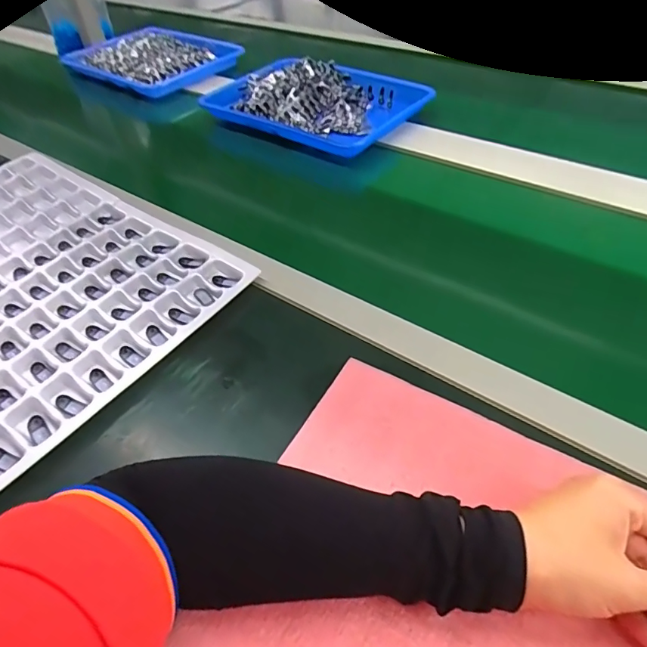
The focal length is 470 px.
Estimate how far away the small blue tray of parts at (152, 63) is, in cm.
98.2
